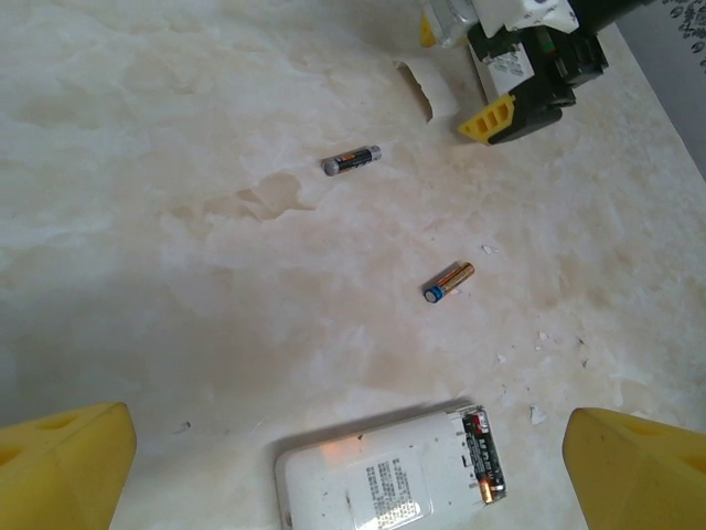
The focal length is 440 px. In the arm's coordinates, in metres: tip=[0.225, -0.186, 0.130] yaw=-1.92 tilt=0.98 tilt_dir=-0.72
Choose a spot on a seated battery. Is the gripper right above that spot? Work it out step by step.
Seated battery: pixel (482, 453)
Spot straight below the gripper: (219, 446)
Error right in the picture ≈ 0.138 m
Error up in the picture ≈ -0.001 m
Picture right, in the arm's axes = (cos(yaw), sin(yaw)) = (cos(-1.92), sin(-1.92)) = (-0.342, -0.940)
Picture up, in the arm's axes = (-sin(yaw), cos(yaw)) = (0.940, -0.342)
Move = error right × picture right + error up × picture up = 0.138 × (-0.342, -0.940) + (-0.001) × (0.940, -0.342) = (-0.048, -0.129) m
Goal = tip + move = (0.225, -0.186) + (-0.048, -0.129) = (0.177, -0.315) m
Length of the move = √((-0.048)² + (-0.129)²) = 0.138 m
Lined up (within 0.02 m)? 0.138 ≥ 0.02, so no
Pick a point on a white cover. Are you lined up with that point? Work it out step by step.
White cover: pixel (425, 89)
Spot straight below the gripper: (219, 446)
Error right in the picture ≈ 0.126 m
Error up in the picture ≈ 0.264 m
Picture right, in the arm's axes = (cos(yaw), sin(yaw)) = (cos(-1.92), sin(-1.92)) = (-0.342, -0.940)
Picture up, in the arm's axes = (-sin(yaw), cos(yaw)) = (0.940, -0.342)
Move = error right × picture right + error up × picture up = 0.126 × (-0.342, -0.940) + 0.264 × (0.940, -0.342) = (0.205, -0.209) m
Goal = tip + move = (0.225, -0.186) + (0.205, -0.209) = (0.430, -0.395) m
Length of the move = √(0.205² + (-0.209)²) = 0.293 m
Lined up (within 0.02 m)? 0.293 ≥ 0.02, so no
